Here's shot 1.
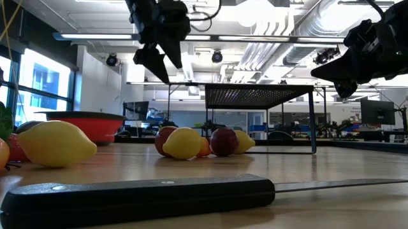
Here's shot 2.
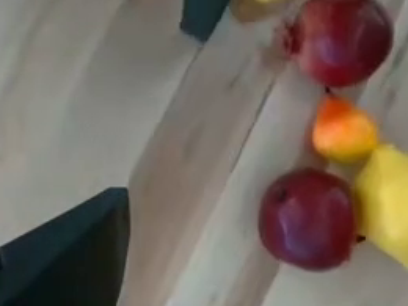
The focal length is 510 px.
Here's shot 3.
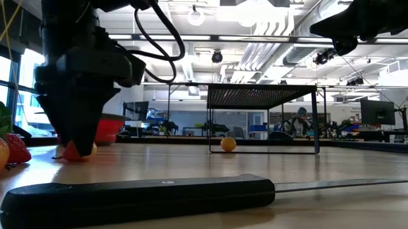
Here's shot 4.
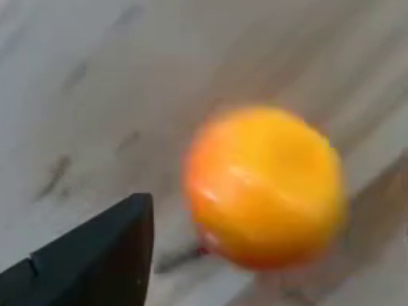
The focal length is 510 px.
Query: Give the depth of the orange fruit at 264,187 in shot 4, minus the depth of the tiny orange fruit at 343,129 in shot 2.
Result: -15.3 centimetres
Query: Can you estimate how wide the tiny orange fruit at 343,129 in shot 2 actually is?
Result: 3.1 centimetres
